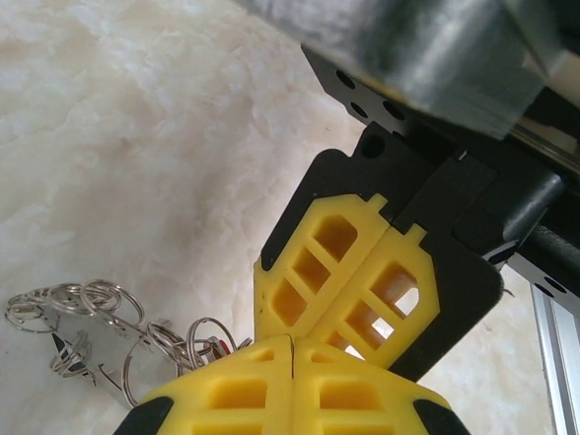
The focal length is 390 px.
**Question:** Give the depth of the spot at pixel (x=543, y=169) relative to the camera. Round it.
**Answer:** 7 cm.

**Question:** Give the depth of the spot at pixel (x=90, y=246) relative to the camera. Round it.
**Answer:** 25 cm.

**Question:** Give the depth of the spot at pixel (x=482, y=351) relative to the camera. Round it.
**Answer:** 29 cm.

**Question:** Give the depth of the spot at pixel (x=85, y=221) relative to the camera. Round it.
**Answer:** 25 cm.

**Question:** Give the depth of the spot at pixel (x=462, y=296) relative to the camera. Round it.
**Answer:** 8 cm.

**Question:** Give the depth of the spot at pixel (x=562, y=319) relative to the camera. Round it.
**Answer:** 33 cm.

